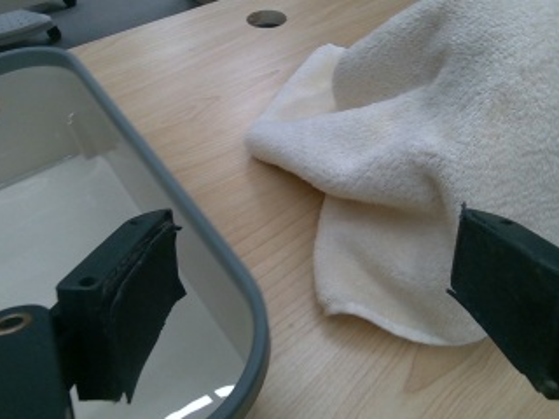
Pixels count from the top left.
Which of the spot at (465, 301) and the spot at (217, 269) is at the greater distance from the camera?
Probably the spot at (217, 269).

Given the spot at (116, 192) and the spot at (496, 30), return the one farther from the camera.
The spot at (116, 192) is further.

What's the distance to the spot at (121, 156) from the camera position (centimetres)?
The camera is 23.0 centimeters from the spot at (121, 156).

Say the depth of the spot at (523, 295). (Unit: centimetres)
The depth is 7.4 centimeters.

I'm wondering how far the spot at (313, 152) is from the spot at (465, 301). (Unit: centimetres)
Somewhere around 15.7 centimeters.

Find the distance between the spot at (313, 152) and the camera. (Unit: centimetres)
The camera is 23.6 centimeters from the spot at (313, 152).

